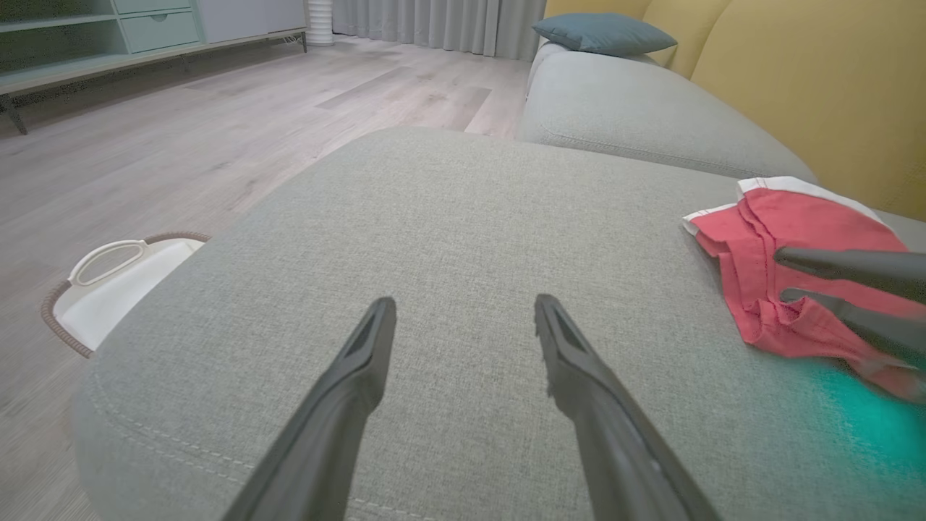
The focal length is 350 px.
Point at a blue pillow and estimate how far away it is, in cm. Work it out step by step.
Pixel: (605, 33)
Edges: (536, 23), (676, 43)
Span in pixels = sqrt((676 - 536)^2 + (43 - 23)^2) = 141 px
True span ≈ 63.0 cm
Distance from the camera = focal length * true span / span in pixels = 350 * 63.0 / 141 = 156.4 cm
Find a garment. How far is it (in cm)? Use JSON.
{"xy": [786, 214], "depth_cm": 24.8}
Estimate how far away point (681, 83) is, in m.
1.080
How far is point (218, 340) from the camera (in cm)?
20.3
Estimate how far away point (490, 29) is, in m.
3.238
